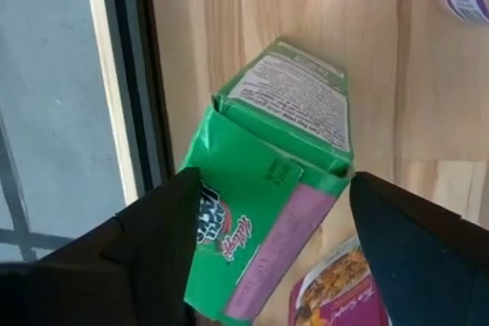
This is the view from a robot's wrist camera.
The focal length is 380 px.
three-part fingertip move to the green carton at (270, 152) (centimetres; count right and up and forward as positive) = [-0.3, 1.3, -0.6]
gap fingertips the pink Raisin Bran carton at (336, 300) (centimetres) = 12.6
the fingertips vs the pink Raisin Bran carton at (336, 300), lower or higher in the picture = higher
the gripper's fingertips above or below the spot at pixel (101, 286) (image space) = above
